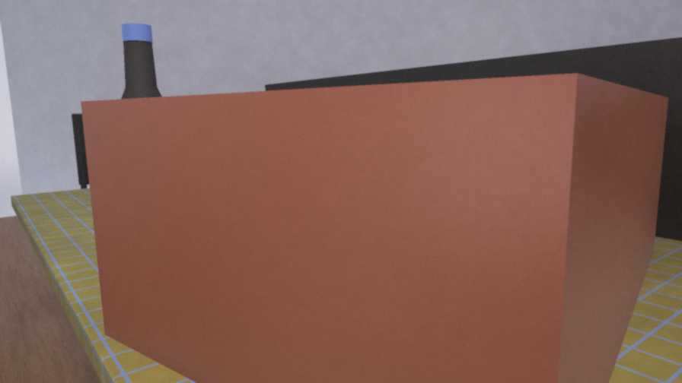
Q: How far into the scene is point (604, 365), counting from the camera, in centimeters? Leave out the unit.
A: 33.2
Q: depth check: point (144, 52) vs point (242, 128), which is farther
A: point (144, 52)
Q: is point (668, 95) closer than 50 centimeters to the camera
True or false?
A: False.
